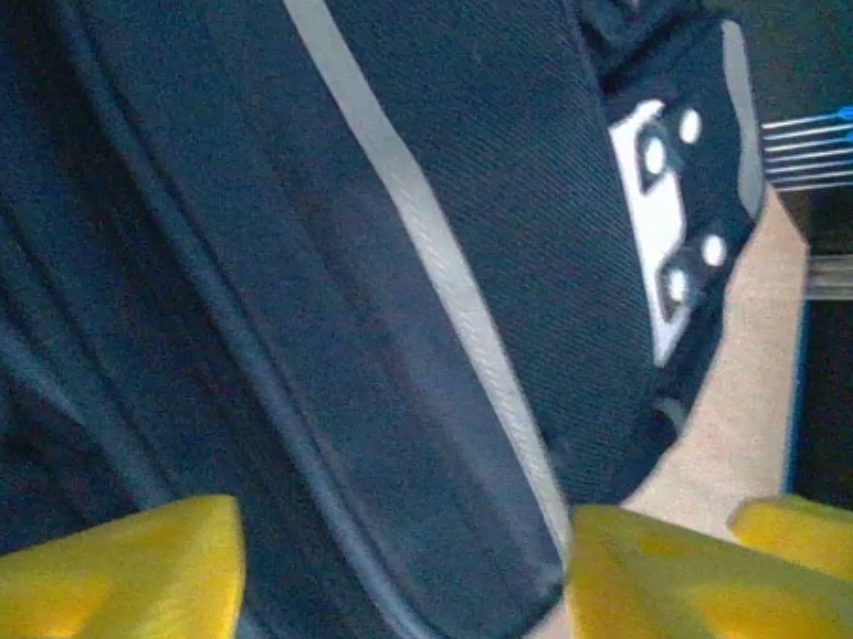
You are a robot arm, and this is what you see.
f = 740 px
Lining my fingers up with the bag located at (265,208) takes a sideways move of 31 millimetres to the left.
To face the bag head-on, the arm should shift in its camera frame up.
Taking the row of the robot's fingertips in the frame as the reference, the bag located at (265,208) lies above it.
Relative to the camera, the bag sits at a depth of 164 millimetres.
